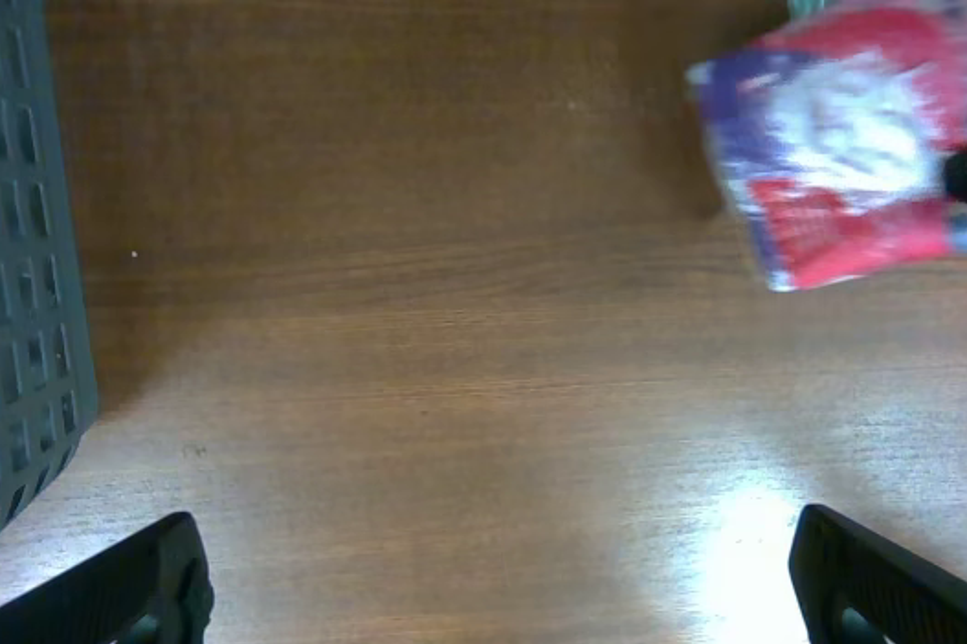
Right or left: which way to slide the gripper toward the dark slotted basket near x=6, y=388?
left
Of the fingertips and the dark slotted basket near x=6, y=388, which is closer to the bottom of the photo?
the fingertips
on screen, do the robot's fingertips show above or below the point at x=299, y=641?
above
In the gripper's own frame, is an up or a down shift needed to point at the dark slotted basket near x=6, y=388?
down
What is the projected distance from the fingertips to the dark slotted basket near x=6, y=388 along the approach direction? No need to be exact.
0.16 m
